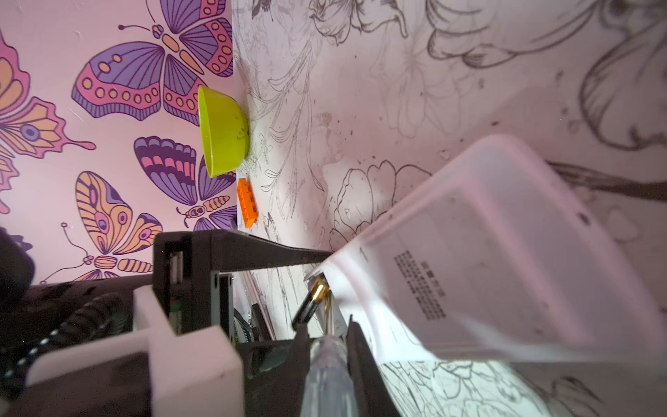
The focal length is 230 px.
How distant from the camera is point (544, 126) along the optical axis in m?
0.065

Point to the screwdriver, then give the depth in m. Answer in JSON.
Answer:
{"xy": [327, 379], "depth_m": 0.066}

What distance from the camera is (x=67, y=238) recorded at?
408 millimetres

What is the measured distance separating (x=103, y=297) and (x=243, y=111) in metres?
0.268

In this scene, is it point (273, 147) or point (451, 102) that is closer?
point (451, 102)

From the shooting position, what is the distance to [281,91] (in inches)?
8.39

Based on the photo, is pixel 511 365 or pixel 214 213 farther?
pixel 214 213

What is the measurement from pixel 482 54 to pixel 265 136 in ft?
0.743

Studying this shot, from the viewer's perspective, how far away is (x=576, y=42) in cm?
5.9

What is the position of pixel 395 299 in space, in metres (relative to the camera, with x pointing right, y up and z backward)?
(0.029, -0.039, -0.101)

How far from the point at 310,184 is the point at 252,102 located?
0.556ft

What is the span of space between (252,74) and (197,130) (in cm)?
21.2

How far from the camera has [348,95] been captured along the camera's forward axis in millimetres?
135

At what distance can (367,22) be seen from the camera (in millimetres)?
116

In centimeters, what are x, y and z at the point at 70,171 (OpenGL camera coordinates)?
(-40.3, 4.6, -36.8)

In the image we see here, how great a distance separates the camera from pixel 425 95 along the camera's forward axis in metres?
0.094

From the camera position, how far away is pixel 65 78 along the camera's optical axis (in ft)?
1.047

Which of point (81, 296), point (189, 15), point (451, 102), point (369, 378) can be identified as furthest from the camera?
point (189, 15)
